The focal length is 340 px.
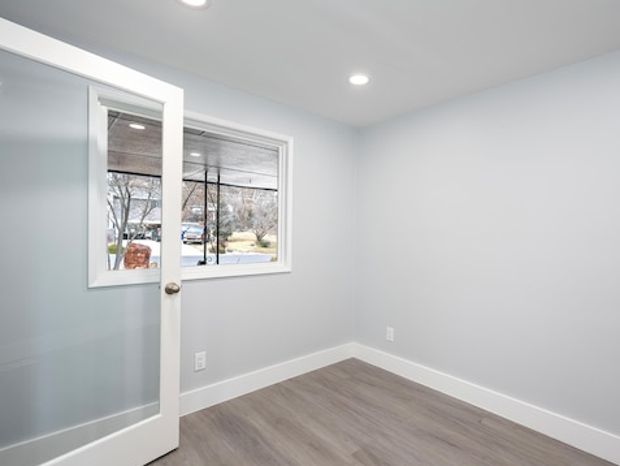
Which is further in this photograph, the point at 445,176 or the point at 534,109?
the point at 445,176

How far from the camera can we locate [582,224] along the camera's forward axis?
1.99 meters

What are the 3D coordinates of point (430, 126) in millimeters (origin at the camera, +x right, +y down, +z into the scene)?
(1061, -917, 2867)

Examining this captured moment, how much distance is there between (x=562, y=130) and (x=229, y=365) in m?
2.90

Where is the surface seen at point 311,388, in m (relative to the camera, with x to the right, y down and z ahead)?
(0.02, 1.30, 2.81)

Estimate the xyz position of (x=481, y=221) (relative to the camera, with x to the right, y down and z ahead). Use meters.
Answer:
(1.33, -0.08, 2.50)

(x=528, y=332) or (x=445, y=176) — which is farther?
(x=445, y=176)

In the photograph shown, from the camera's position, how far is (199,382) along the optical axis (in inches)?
99.6

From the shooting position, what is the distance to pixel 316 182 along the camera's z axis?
322 cm

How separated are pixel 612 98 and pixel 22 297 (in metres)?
3.36

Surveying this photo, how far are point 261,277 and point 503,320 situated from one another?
1.91 metres

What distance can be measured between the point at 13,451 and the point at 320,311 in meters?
2.21

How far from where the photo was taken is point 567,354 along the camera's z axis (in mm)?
2044

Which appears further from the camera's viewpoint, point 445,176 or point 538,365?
point 445,176

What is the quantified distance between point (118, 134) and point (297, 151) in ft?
4.80

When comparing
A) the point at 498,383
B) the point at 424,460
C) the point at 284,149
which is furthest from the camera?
the point at 284,149

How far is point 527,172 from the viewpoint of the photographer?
88.9 inches

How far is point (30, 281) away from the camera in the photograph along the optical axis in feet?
5.76

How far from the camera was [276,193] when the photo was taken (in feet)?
10.3

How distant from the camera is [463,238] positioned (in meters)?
2.61

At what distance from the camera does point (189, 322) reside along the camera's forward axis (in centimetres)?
249

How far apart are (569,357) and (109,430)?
274 centimetres

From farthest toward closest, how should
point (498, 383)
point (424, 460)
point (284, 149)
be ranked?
point (284, 149), point (498, 383), point (424, 460)
